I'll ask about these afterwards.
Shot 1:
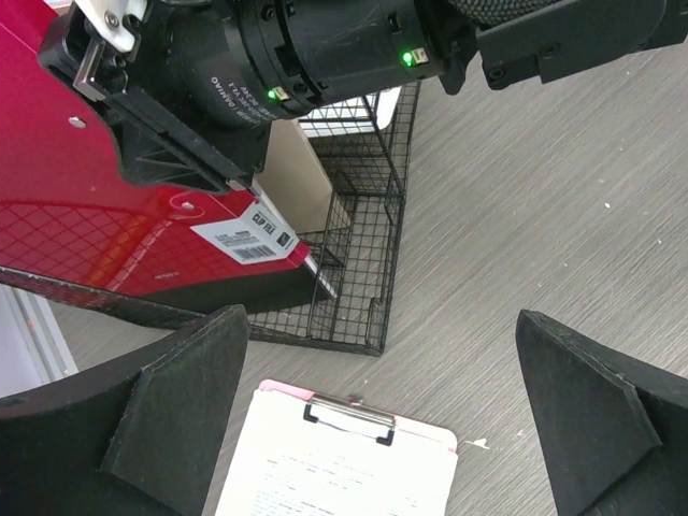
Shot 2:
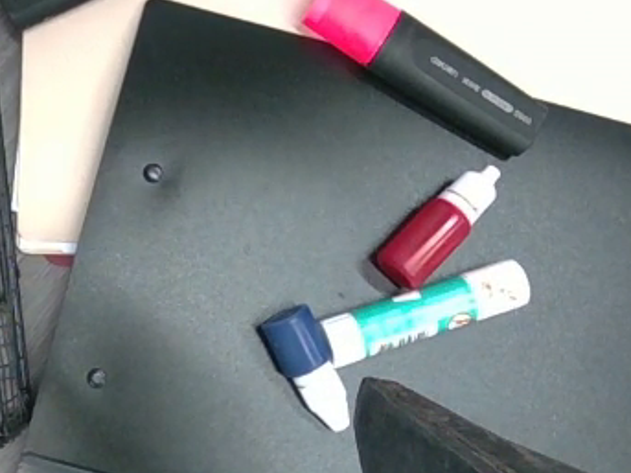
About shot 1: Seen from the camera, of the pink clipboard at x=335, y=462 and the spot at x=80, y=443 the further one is the pink clipboard at x=335, y=462.
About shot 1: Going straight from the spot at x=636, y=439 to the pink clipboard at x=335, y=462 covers 42.4 cm.
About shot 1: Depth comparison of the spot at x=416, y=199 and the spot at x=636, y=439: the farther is the spot at x=416, y=199.
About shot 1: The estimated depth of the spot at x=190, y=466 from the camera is 11.1 cm.
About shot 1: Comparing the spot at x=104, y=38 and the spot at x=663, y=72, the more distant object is the spot at x=663, y=72.
